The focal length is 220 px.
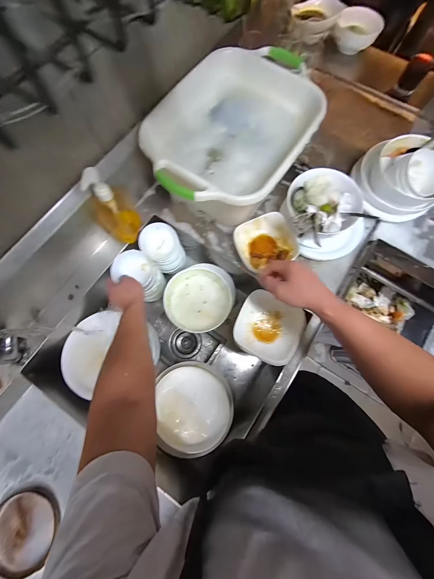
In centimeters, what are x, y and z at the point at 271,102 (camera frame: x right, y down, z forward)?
(14.4, -49.0, 57.5)

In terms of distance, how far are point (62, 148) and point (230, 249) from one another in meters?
0.433

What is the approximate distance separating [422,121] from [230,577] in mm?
1195

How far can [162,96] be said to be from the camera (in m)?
0.541

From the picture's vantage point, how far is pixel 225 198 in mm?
456

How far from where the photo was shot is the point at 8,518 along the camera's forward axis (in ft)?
1.765

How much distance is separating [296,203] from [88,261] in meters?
0.591

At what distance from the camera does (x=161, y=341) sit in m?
0.823

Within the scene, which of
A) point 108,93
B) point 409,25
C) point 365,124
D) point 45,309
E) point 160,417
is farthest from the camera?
point 409,25

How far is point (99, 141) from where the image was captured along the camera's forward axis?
0.478 meters

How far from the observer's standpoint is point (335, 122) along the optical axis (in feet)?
2.394

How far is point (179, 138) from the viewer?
571 millimetres

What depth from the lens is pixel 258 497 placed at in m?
0.213

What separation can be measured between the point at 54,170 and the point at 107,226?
0.168 metres

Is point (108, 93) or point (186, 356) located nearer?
point (108, 93)

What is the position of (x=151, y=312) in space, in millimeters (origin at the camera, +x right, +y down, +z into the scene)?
(-235, 83, 780)

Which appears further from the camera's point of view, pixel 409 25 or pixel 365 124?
pixel 409 25

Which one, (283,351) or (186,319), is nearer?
(283,351)

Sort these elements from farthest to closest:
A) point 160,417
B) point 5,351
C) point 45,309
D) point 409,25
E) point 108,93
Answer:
point 409,25 > point 160,417 > point 45,309 > point 5,351 > point 108,93

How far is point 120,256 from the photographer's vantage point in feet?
1.930

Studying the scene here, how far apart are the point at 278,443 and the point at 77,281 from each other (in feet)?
1.992

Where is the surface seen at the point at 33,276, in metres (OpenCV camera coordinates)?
(-0.425, -0.030, 0.507)

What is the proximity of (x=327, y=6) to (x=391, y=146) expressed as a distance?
0.635 m
